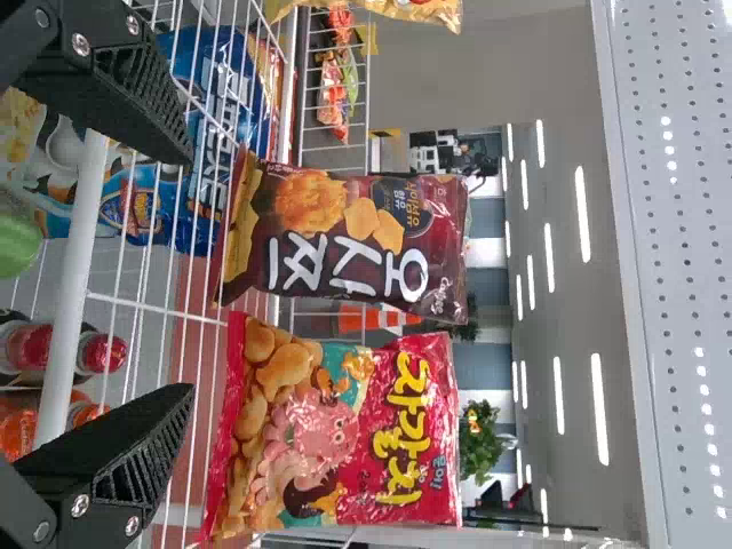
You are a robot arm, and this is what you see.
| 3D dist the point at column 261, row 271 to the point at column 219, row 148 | 17.3 centimeters |
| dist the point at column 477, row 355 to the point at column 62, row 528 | 787.1 centimeters |
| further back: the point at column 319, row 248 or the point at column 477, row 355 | the point at column 477, row 355 |
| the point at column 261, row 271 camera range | 37.6 centimeters |
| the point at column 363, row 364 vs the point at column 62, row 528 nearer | the point at column 62, row 528 |
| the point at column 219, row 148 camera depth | 46.9 centimeters |
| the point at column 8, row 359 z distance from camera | 35.8 centimeters |
